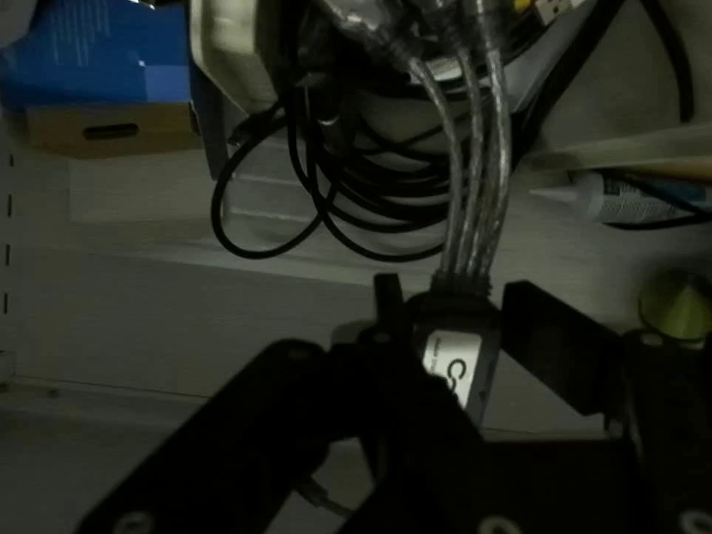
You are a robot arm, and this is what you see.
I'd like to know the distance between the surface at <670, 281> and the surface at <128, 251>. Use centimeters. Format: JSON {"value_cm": 45.4}
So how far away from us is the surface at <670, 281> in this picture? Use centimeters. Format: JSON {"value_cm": 44.0}
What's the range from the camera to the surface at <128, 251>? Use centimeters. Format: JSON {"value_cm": 47.0}
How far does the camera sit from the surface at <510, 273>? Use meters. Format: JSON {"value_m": 0.455}
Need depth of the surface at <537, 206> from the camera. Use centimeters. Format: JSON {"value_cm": 44.7}
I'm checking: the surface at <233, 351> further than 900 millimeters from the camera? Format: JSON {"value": false}
